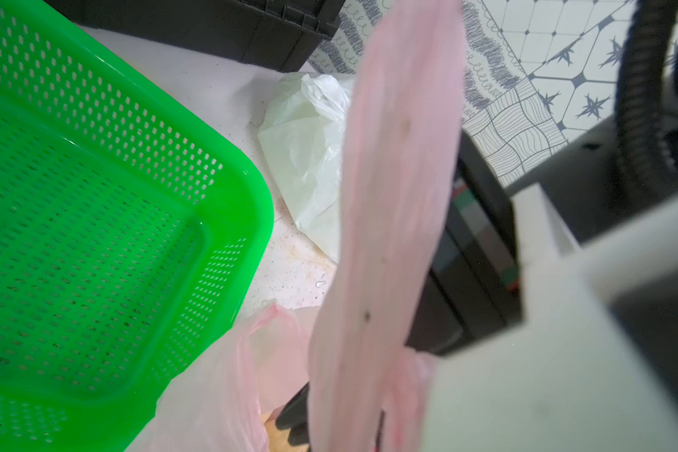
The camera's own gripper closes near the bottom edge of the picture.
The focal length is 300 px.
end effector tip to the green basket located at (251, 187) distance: 265 mm
